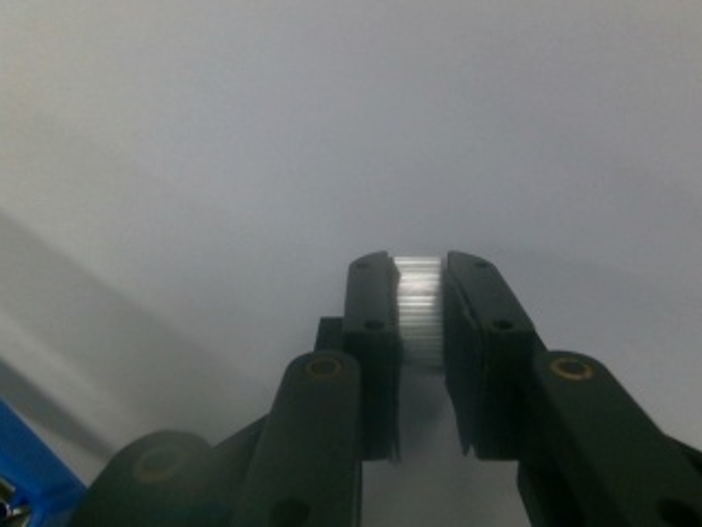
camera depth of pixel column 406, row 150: 12.1 cm
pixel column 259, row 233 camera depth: 12.0 cm
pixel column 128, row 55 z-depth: 13.3 cm
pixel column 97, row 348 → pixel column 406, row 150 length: 9.0 cm
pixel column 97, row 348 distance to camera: 11.7 cm
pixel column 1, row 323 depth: 12.1 cm
